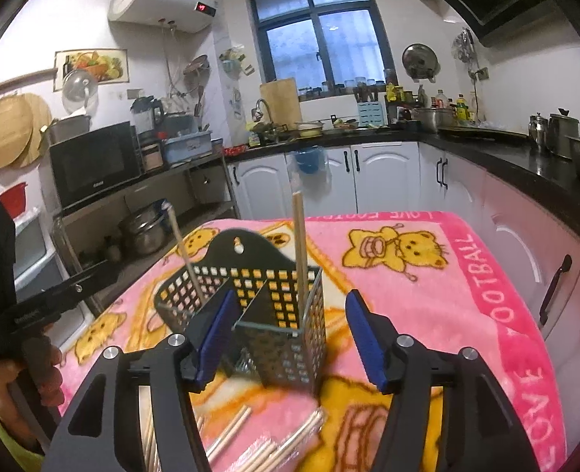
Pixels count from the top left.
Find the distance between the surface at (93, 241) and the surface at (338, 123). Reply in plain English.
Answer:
They're about 68.5 inches apart.
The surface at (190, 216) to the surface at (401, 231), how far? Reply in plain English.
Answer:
53.1 inches
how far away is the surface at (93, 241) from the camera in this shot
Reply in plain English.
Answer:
36.9 inches.
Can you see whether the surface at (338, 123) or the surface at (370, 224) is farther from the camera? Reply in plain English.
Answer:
The surface at (338, 123) lies farther out.
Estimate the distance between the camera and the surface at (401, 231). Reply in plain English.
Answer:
I'd estimate 19.3 inches.
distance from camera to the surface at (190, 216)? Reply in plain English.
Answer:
58.0 inches from the camera.
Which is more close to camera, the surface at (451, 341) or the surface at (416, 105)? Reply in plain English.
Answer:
That's the surface at (451, 341).
